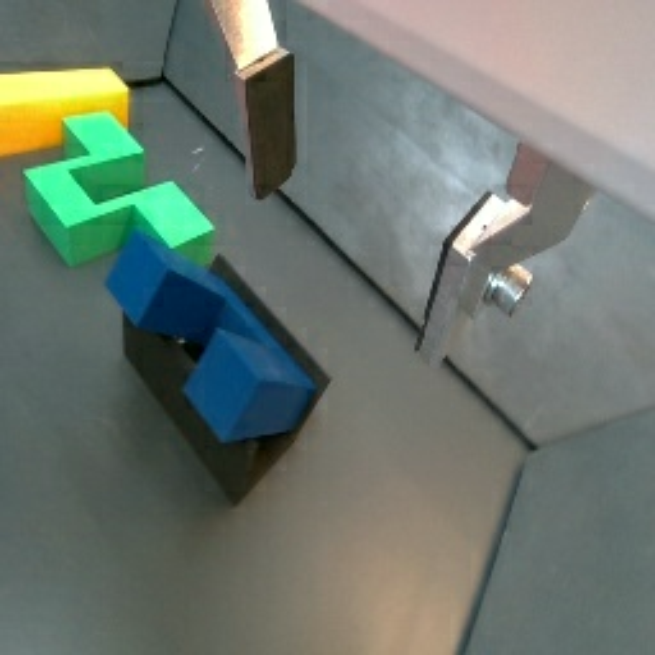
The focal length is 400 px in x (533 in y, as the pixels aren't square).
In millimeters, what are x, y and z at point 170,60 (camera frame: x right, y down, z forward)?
(-197, -267, 522)

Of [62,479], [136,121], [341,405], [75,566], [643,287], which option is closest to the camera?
[75,566]

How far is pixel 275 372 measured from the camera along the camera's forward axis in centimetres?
22.2

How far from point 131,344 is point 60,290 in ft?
0.255

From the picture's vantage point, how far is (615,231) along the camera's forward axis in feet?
1.237

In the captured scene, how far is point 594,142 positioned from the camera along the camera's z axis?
6.0cm

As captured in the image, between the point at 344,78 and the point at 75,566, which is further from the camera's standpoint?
the point at 344,78

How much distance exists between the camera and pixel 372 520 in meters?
0.278

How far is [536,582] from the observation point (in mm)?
261

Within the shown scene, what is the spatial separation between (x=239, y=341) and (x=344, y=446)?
0.420ft

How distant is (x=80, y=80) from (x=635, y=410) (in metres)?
0.574

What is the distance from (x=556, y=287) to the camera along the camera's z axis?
1.252 feet

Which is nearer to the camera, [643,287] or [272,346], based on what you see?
[272,346]

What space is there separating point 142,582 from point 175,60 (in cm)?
48.7

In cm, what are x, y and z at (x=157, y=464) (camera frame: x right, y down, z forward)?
(-10.2, 6.3, 25.1)

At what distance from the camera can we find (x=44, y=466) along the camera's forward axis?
0.229 meters

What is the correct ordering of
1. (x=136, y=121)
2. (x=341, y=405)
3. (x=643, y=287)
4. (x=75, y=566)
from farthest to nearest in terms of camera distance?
(x=136, y=121) → (x=643, y=287) → (x=341, y=405) → (x=75, y=566)

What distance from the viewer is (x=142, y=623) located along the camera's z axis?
8.03 inches

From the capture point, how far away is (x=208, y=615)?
0.706ft

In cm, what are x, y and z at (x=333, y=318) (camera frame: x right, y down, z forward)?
(1.3, -0.8, 38.1)

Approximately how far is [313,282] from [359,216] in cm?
8.3

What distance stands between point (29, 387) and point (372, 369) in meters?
0.255

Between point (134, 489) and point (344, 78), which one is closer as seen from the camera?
point (134, 489)
